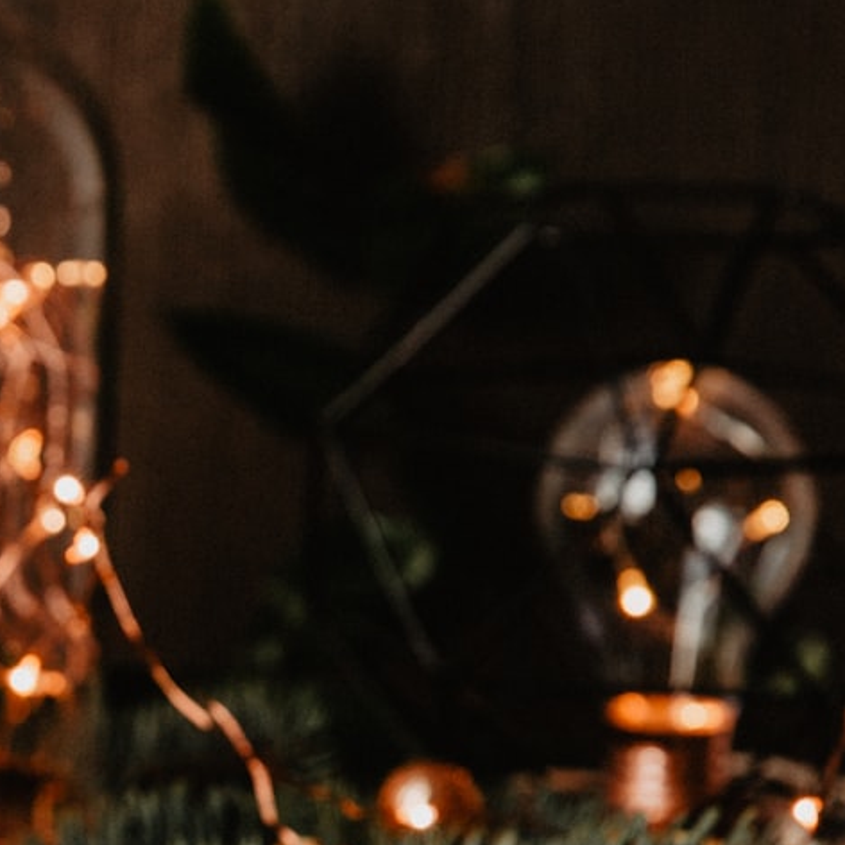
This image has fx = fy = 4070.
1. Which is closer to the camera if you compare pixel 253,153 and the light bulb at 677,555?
The light bulb at 677,555, by the look of it.
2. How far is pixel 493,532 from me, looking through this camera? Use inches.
It's about 45.7 in away.
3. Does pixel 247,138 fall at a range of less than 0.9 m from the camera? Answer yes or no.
no
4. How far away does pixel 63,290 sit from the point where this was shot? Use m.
1.014 m, roughly.
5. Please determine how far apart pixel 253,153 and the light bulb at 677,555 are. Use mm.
Best guess: 227 mm.
